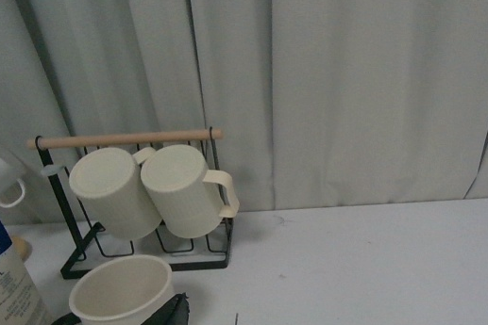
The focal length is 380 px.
the cup at (122, 292) depth from viewpoint: 0.408 m
tool-frame up/down offset to the milk: 0.220 m down
left or right the cup at (122, 292): Left
